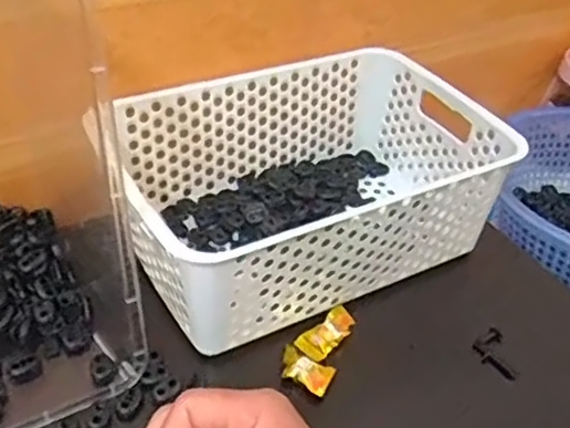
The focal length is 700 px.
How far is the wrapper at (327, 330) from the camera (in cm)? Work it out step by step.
Opposite edges: (303, 355), (350, 314)
Physical span ~ 4.7 cm
Apparent span = sqrt((350 - 303)**2 + (355 - 314)**2) = 62 px
Distance = focal length * physical span / apparent span = 700 * 4.7 / 62 = 53.1 cm
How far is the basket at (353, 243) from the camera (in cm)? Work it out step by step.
Opposite edges: (131, 236), (528, 151)
Physical span ~ 33.6 cm
Apparent span = sqrt((528 - 131)**2 + (236 - 151)**2) = 406 px
Distance = focal length * physical span / apparent span = 700 * 33.6 / 406 = 57.9 cm
